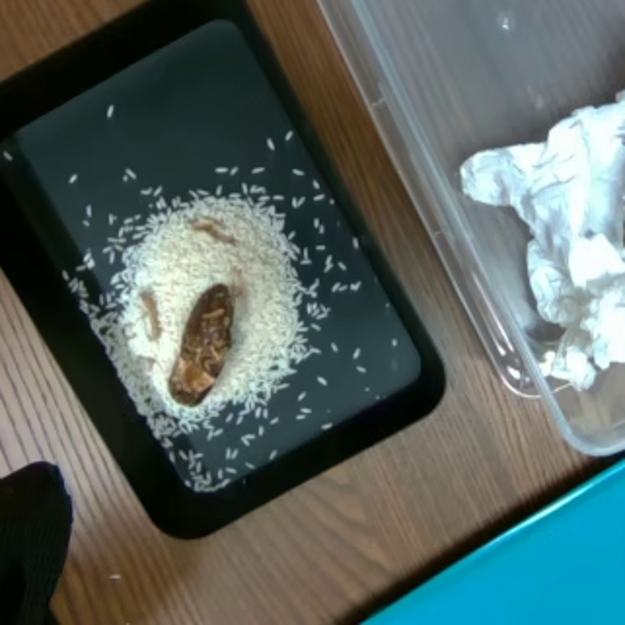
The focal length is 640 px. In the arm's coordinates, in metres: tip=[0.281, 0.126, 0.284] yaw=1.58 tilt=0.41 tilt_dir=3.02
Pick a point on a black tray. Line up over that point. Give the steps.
Black tray: at (174, 67)
Going straight down, the gripper lands at: (344, 308)
Offset right in the image ~ -0.102 m
Offset up in the image ~ 0.140 m
Image right, in the arm's axes = (cos(yaw), sin(yaw)) = (cos(1.58), sin(1.58)) = (-0.009, 1.000)
Image up, in the arm's axes = (-sin(yaw), cos(yaw)) = (-1.000, -0.009)
Move = offset right * image right + offset up * image up = -0.102 * (-0.009, 1.000) + 0.140 * (-1.000, -0.009) = (-0.139, -0.103) m
Target = tip + move = (0.281, 0.126) + (-0.139, -0.103) = (0.142, 0.023) m
Length of the move = sqrt((-0.139)**2 + (-0.103)**2) = 0.173 m
Lined up before the move (within 0.02 m)? 0.173 >= 0.02, so no
